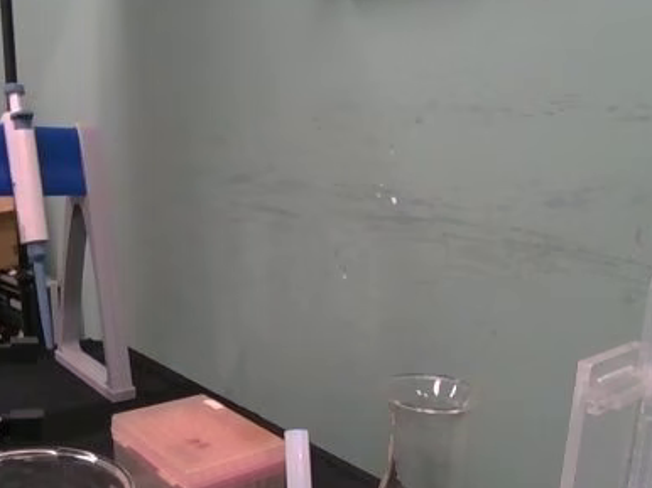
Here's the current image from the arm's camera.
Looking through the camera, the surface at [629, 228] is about 63 cm away.
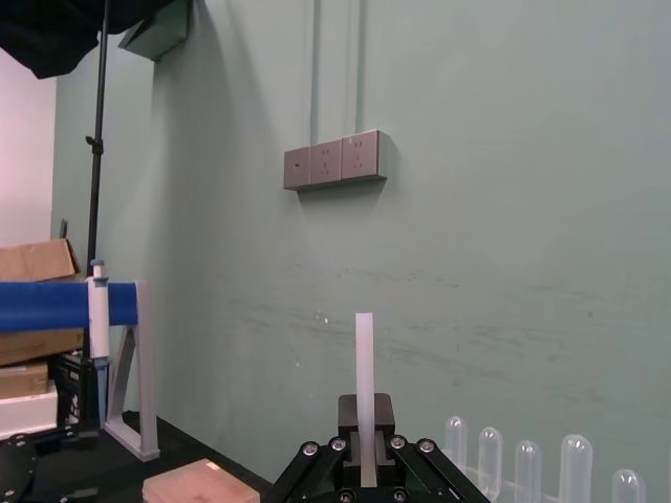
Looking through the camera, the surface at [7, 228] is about 213 cm away.
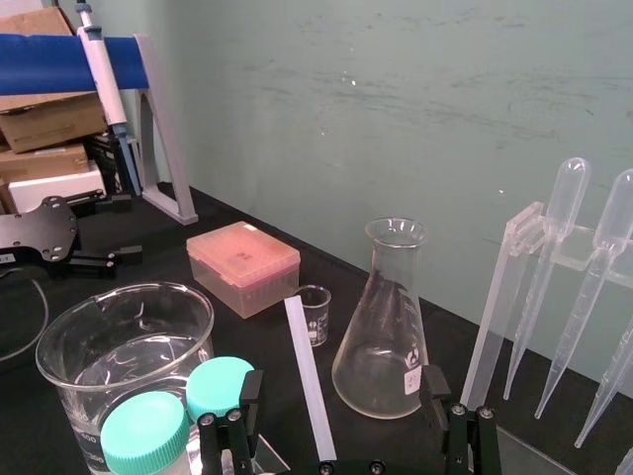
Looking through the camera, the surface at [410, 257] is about 27 cm away.
